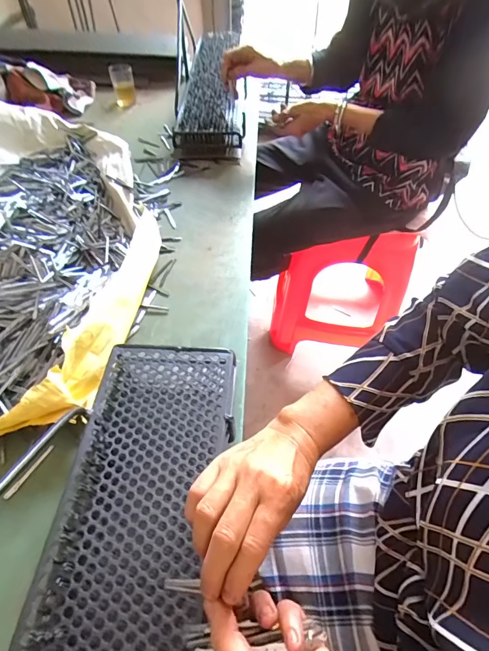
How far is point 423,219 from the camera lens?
96.8 centimetres

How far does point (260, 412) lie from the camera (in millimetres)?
1131

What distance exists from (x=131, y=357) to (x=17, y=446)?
6.78 inches

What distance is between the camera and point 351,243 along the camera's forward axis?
92.6 centimetres

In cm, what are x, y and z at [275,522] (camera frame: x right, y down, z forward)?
(2.1, 13.3, 26.2)

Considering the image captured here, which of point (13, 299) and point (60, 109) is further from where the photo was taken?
point (60, 109)

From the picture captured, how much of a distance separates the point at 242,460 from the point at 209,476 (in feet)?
0.092

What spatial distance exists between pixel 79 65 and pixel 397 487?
57.74 inches

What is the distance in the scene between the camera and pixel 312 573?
1.322ft

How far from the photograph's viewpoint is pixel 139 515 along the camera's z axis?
347 millimetres

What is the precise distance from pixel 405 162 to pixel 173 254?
20.45 inches

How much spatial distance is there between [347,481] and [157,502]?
22.7cm

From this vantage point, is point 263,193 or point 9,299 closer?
point 9,299

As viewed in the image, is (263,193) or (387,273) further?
(263,193)

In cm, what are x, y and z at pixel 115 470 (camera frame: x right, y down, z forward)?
(-12.5, 14.0, 37.4)

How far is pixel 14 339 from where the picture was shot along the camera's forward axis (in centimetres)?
51.2

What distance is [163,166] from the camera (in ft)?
2.858

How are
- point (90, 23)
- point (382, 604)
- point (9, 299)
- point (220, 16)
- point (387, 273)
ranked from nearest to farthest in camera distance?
1. point (382, 604)
2. point (9, 299)
3. point (387, 273)
4. point (90, 23)
5. point (220, 16)

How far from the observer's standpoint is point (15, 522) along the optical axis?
0.411m

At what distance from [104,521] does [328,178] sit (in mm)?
833

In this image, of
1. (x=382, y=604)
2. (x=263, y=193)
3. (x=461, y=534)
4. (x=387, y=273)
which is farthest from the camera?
(x=263, y=193)

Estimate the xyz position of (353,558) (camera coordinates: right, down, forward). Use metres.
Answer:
(0.112, 0.240, 0.397)

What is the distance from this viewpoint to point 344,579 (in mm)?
392
